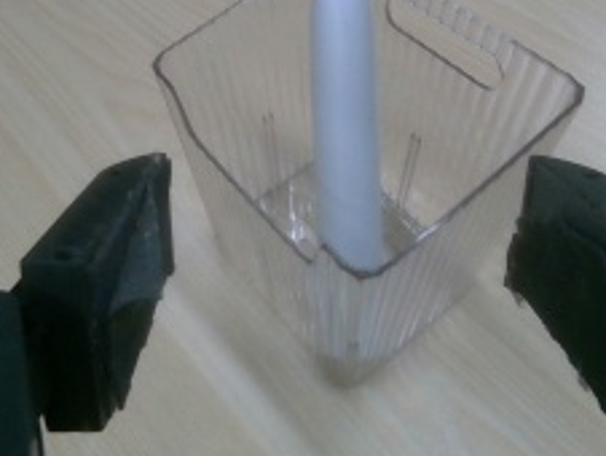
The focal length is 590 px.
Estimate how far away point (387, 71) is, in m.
0.239
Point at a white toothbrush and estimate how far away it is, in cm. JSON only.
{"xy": [344, 100], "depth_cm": 20.5}
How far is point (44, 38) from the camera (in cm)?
37.6
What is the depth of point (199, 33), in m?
0.205
